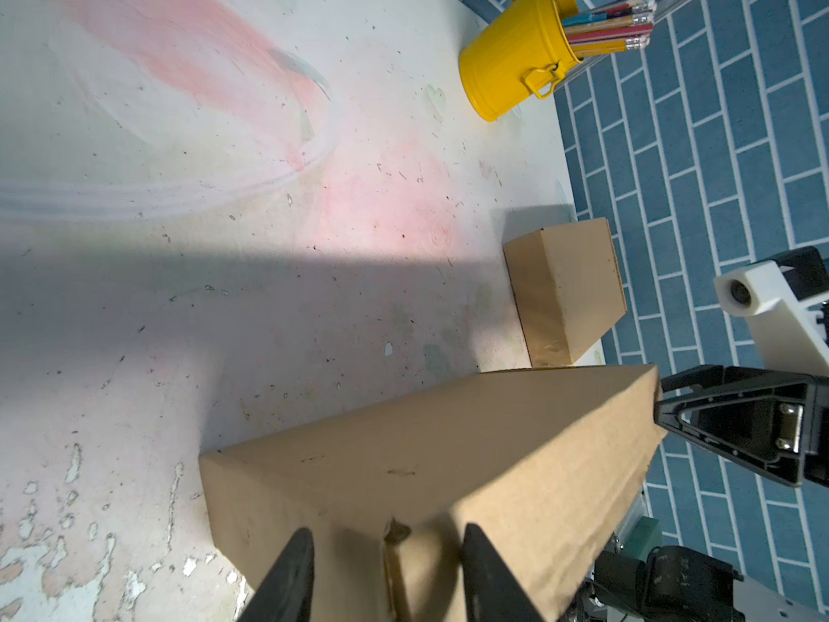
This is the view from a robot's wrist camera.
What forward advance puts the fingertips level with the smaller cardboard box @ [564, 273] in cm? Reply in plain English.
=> Close to 37.6 centimeters.
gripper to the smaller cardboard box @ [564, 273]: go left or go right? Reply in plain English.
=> My answer: right.
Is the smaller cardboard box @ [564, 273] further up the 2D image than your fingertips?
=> Yes.
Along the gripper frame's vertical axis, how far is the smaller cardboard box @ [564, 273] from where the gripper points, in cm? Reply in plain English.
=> You'd move 4.4 centimeters down.
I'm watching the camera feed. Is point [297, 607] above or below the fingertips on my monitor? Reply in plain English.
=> In the picture, point [297, 607] is below the fingertips.
